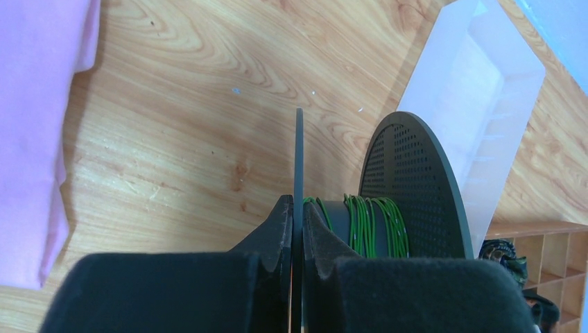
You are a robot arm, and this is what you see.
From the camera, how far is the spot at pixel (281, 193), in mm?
312 millimetres
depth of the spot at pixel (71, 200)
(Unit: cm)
23.1 centimetres
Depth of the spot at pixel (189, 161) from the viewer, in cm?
26.9 centimetres
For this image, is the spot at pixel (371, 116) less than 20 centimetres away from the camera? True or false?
false
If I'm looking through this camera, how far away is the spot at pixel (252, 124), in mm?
292 millimetres
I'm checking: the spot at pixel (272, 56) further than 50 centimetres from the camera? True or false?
false
